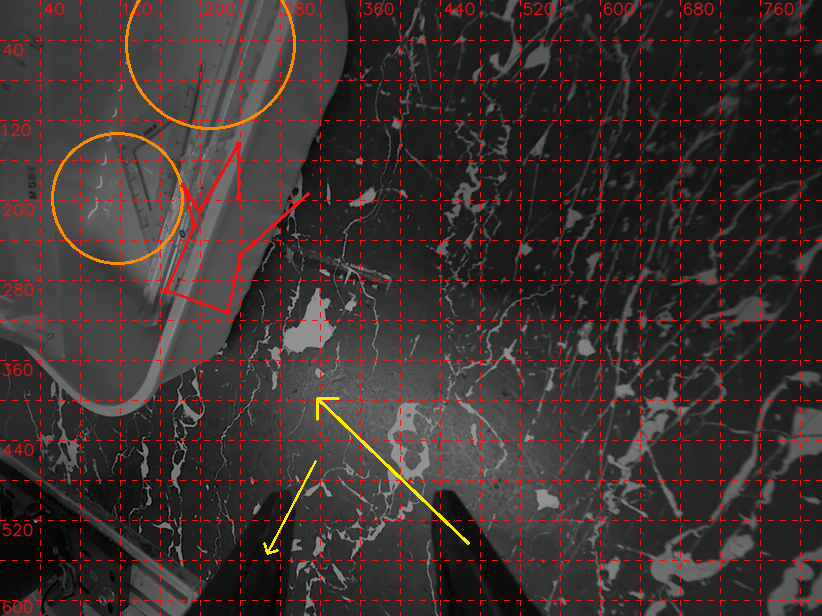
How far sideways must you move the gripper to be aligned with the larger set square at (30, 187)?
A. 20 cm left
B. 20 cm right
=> A.
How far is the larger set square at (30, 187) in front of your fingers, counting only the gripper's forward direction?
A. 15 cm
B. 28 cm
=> A.
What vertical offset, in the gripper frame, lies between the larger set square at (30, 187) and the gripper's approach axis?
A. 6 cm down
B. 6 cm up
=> B.
